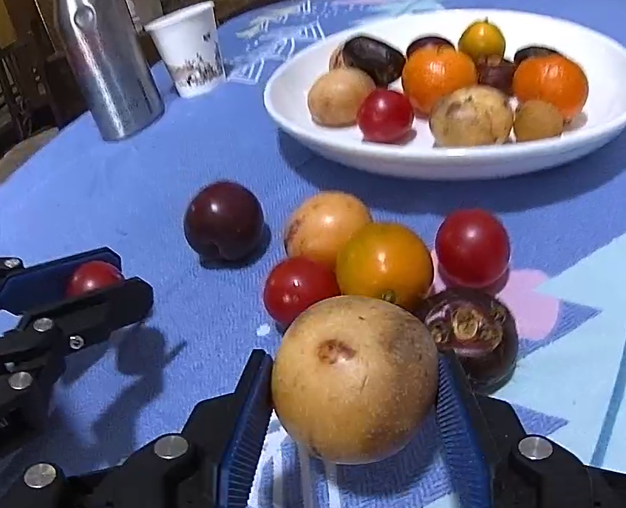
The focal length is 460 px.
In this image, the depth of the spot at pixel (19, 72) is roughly 1.55 metres.
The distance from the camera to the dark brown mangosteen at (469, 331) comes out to 0.15 metres.
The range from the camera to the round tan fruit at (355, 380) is 0.10 metres.
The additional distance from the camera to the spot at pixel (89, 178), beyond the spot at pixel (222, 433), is 0.28 metres.
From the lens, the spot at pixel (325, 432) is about 0.10 metres away.
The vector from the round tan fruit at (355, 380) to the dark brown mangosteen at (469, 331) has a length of 0.06 metres.
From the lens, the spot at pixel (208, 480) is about 0.07 metres away.
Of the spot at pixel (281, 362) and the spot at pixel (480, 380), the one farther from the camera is the spot at pixel (480, 380).
